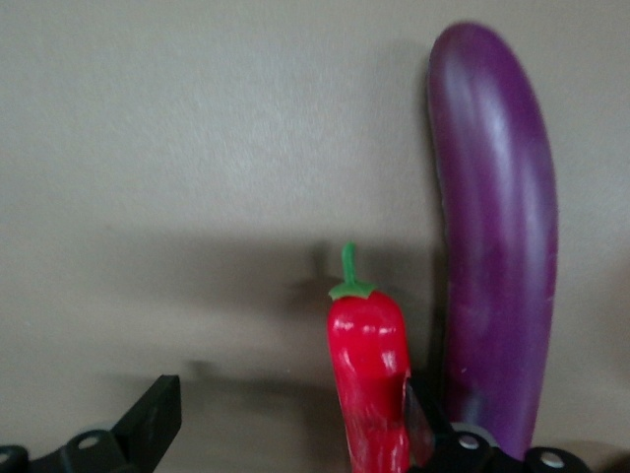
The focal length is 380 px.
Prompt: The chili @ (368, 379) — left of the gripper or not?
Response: no

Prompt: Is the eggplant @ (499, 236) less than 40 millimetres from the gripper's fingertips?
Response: no

